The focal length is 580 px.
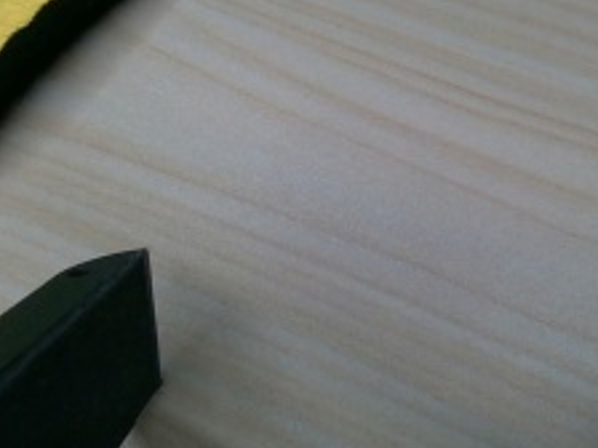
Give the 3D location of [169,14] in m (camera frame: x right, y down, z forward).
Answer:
(-0.030, -0.050, 0.143)

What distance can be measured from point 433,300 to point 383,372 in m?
0.016

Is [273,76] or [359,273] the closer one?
[359,273]

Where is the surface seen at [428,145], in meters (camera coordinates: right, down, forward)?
(0.027, -0.016, 0.119)

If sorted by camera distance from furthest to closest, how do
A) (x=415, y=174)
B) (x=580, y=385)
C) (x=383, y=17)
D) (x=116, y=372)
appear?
(x=383, y=17)
(x=415, y=174)
(x=580, y=385)
(x=116, y=372)

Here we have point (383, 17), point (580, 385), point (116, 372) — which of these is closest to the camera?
point (116, 372)

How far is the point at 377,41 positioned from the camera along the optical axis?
0.133 metres

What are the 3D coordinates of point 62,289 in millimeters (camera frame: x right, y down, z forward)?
(-27, 8, 72)

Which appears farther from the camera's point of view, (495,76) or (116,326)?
(495,76)

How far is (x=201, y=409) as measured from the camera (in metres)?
0.099

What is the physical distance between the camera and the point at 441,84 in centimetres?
12.6

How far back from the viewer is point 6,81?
134 millimetres

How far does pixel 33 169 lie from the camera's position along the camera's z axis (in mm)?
126

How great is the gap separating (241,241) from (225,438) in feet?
0.117

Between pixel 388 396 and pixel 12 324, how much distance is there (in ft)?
0.191

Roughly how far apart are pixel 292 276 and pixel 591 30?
91mm

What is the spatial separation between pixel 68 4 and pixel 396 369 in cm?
11.2

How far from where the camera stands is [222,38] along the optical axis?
13.8cm

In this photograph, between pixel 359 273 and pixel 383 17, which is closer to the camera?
pixel 359 273

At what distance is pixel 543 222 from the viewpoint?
108 millimetres

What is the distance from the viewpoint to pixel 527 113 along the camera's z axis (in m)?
0.119

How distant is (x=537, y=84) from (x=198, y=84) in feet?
0.246

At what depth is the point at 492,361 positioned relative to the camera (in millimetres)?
97
